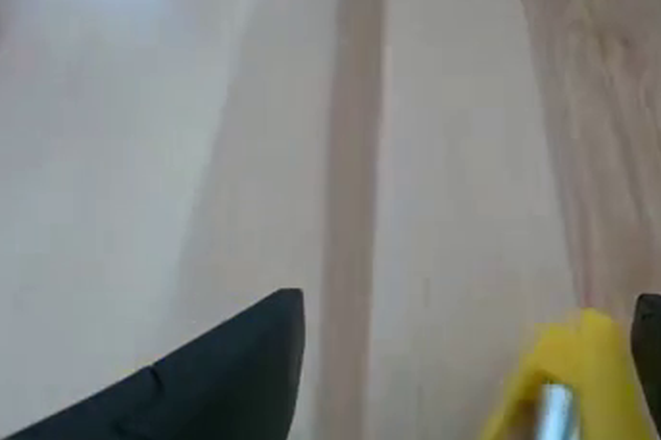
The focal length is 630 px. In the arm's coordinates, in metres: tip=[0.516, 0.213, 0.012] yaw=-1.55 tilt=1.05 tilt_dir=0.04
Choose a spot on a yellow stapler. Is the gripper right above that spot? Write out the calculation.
Yellow stapler: pixel (567, 435)
Spot straight below the gripper: (468, 370)
Gap right in the image ~ 0.015 m
Gap up in the image ~ -0.018 m
Image right, in the arm's axes = (cos(yaw), sin(yaw)) = (cos(-1.55), sin(-1.55)) = (0.021, -1.000)
Image up, in the arm's axes = (-sin(yaw), cos(yaw)) = (1.000, 0.021)
Move = gap right * image right + gap up * image up = 0.015 * (0.021, -1.000) + (-0.018) * (1.000, 0.021) = (-0.018, -0.015) m
Goal = tip + move = (0.516, 0.213) + (-0.018, -0.015) = (0.498, 0.198) m
Distance to move = sqrt((-0.018)**2 + (-0.015)**2) = 0.023 m
Lined up (within 0.02 m)? 0.023 >= 0.02, so no
